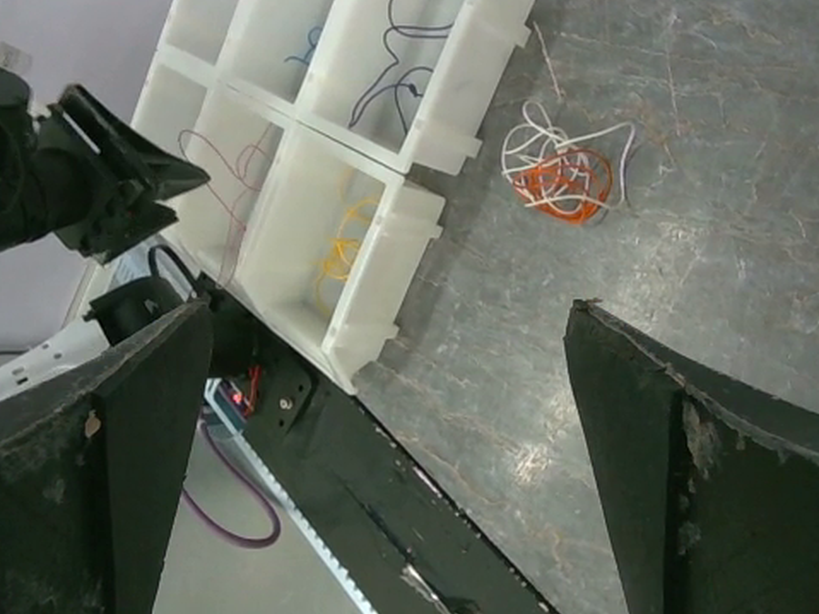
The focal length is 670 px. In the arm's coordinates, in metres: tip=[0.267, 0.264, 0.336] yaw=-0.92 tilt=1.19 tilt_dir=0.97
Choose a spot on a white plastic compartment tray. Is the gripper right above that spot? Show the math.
White plastic compartment tray: pixel (339, 322)
Where the gripper would land: (715, 350)
Gap right in the picture ≈ -0.234 m
Gap up in the picture ≈ 0.026 m
Picture right, in the arm's axes = (cos(yaw), sin(yaw)) = (cos(-0.92), sin(-0.92)) = (0.606, -0.796)
Picture up, in the arm's axes = (-sin(yaw), cos(yaw)) = (0.796, 0.606)
Move = gap right · picture right + gap up · picture up = -0.234 · (0.606, -0.796) + 0.026 · (0.796, 0.606) = (-0.121, 0.202) m
Target = tip + move = (0.267, 0.264) + (-0.121, 0.202) = (0.146, 0.466) m
Length of the move = √((-0.121)² + 0.202²) = 0.235 m
Lined up (within 0.02 m)? 0.235 ≥ 0.02, so no
